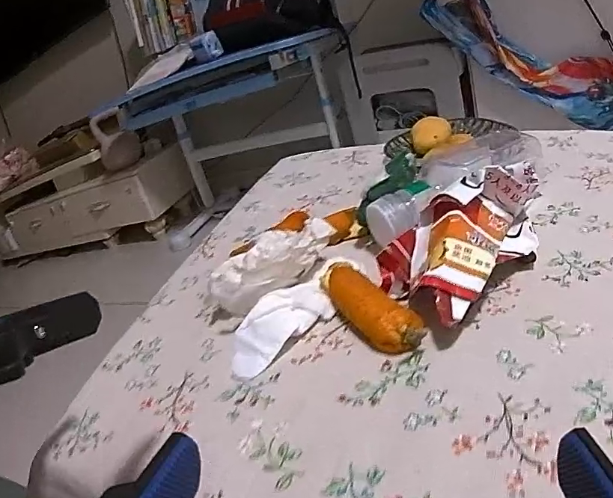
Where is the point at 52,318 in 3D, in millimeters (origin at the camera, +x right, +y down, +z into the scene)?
(-99, 23, 157)

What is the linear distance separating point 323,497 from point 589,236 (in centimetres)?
26.4

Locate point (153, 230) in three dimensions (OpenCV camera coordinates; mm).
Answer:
(-598, -83, 1733)

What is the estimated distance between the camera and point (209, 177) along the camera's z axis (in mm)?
1915

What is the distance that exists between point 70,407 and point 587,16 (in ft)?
4.437

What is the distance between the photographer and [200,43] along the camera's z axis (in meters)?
1.133

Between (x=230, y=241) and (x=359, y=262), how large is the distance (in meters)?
0.155

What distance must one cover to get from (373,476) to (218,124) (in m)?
1.713

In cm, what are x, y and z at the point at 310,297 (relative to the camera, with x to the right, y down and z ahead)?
(0.3, 3.3, 30.6)

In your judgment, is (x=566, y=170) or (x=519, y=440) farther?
(x=566, y=170)

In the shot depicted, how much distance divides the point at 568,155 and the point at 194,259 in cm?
40.0

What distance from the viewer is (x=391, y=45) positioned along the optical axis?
4.397ft

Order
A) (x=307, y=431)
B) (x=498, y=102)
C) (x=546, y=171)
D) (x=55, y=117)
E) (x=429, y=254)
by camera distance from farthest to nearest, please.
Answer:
(x=55, y=117)
(x=498, y=102)
(x=546, y=171)
(x=429, y=254)
(x=307, y=431)

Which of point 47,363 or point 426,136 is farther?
point 47,363

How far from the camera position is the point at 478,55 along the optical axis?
110.9 cm

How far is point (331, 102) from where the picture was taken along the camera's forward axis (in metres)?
1.407

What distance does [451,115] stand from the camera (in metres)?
1.270

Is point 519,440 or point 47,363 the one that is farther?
point 47,363

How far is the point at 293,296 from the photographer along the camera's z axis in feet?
1.011

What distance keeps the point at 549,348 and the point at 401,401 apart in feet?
0.283

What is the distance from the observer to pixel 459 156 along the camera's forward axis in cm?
35.0

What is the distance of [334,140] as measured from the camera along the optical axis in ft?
4.770

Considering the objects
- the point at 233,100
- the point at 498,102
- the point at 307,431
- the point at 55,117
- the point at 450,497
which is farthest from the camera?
the point at 55,117
